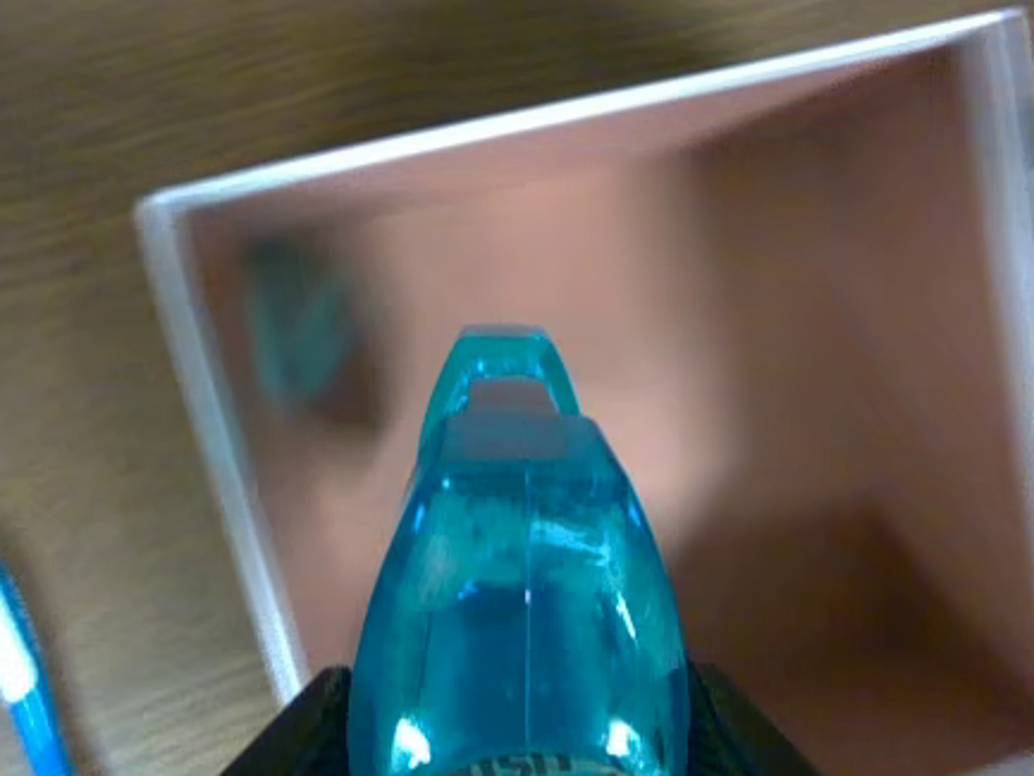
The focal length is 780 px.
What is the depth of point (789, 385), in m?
0.27
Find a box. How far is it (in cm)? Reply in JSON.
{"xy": [755, 225], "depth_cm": 26.5}
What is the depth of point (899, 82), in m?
0.21
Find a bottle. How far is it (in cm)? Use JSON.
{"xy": [521, 681], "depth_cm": 7.4}
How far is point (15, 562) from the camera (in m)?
0.25
